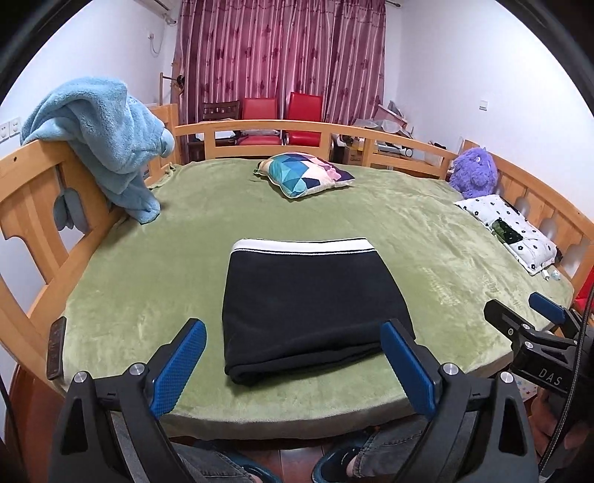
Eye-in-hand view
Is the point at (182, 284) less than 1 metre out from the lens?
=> yes
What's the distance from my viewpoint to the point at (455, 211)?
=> around 0.97 metres
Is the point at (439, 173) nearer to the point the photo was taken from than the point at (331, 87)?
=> yes
